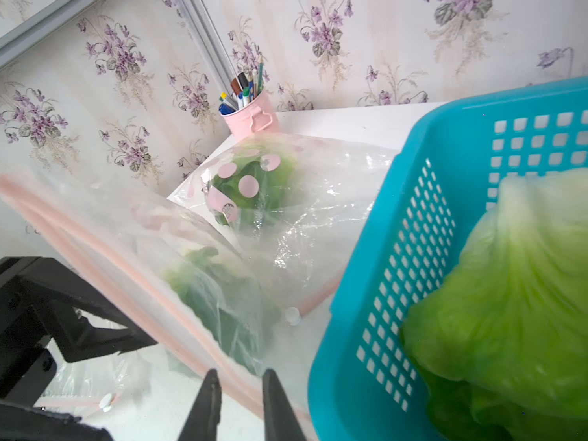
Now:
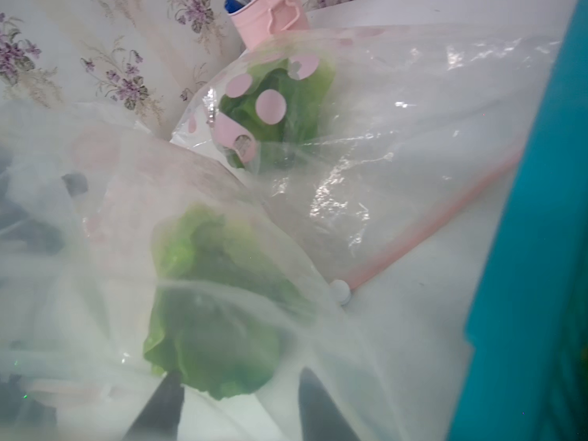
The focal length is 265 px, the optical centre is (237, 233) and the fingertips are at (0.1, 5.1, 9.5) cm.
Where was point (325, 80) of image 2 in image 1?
[285, 171]
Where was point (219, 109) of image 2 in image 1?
[212, 184]
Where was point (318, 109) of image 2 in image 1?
[280, 190]
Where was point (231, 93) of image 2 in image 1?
[222, 174]
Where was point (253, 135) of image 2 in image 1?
[235, 204]
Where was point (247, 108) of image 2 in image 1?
[232, 184]
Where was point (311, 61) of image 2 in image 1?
[276, 160]
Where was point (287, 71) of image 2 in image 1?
[260, 164]
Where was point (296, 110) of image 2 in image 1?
[265, 189]
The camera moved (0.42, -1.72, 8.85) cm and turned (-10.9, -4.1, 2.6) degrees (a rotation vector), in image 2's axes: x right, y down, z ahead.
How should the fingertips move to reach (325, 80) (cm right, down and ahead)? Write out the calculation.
Same point in image 1: (285, 171)
Lens distortion: small, but non-square pixels can throw off triangulation
Depth ~ 23.8 cm
Right of the camera ~ 7.9 cm
Down from the camera ~ -12.8 cm
Offset = (right, down, depth) - fingertips = (7.9, -12.8, 23.8) - (0.1, 5.1, 9.5) = (7.8, -17.9, 14.3) cm
If I closed now, would that point be between the fingertips? no
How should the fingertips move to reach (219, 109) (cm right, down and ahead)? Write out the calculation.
Same point in image 1: (212, 184)
Lens distortion: small, but non-square pixels can throw off triangulation
Depth ~ 24.6 cm
Right of the camera ~ -1.7 cm
Down from the camera ~ -10.7 cm
Offset = (right, down, depth) - fingertips = (-1.7, -10.7, 24.6) - (0.1, 5.1, 9.5) = (-1.8, -15.8, 15.1) cm
If I closed now, would that point be between the fingertips? no
